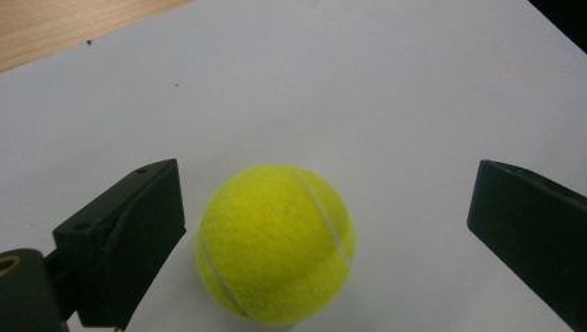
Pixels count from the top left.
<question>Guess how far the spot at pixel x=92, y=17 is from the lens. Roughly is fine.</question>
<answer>That's 7 in.</answer>
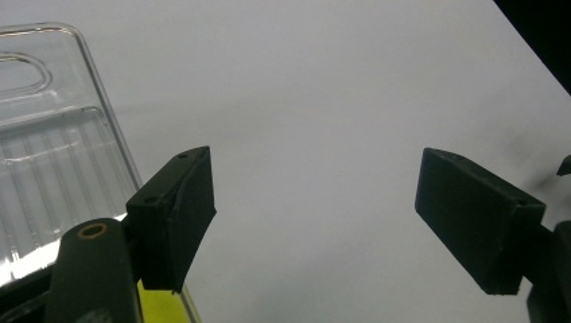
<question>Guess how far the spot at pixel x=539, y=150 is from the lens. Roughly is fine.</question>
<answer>That's 14 in.</answer>
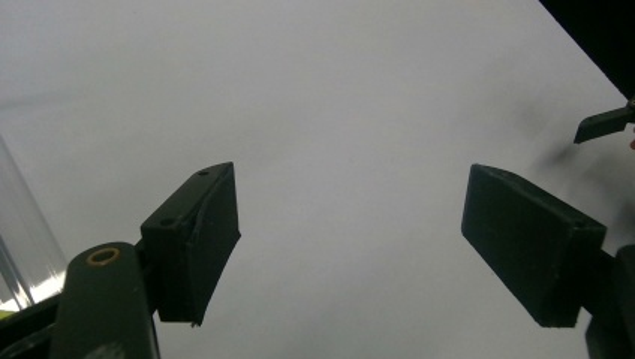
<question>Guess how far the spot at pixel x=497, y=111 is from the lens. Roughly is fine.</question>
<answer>That's 13 in.</answer>
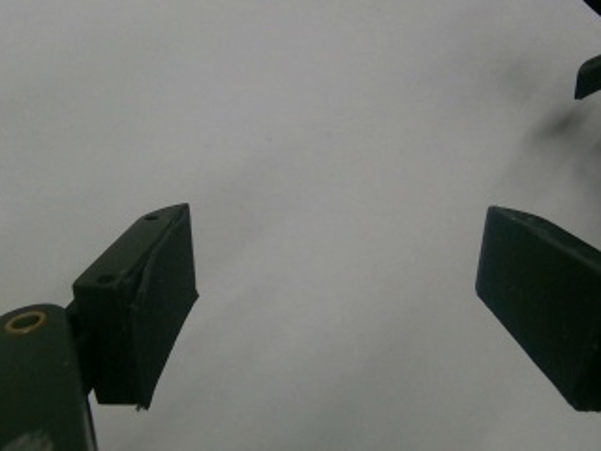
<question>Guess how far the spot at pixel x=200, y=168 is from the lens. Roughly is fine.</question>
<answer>That's 8 in.</answer>
